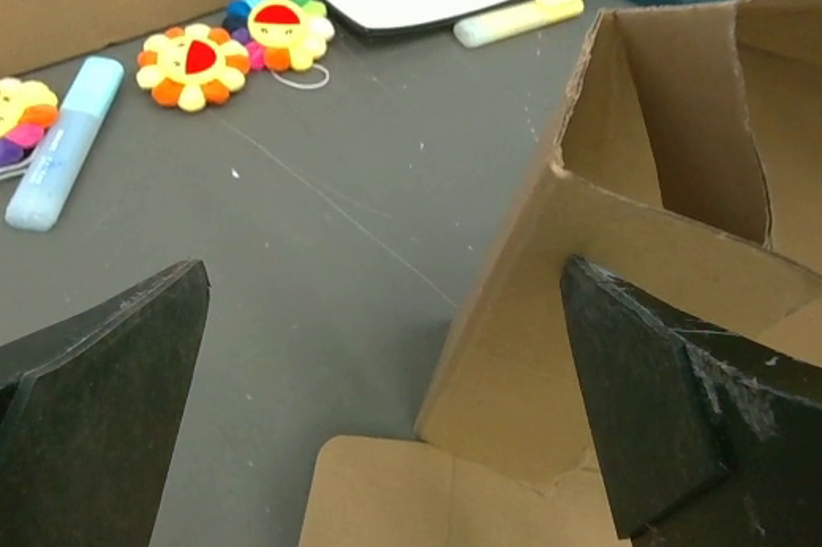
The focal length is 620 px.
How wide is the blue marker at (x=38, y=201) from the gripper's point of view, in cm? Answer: 2.3
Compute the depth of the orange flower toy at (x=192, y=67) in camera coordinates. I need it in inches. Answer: 14.5
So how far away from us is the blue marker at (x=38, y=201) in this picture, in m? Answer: 0.301
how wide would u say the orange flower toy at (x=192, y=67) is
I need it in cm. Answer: 6.5
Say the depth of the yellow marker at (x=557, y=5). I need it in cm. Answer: 47.7
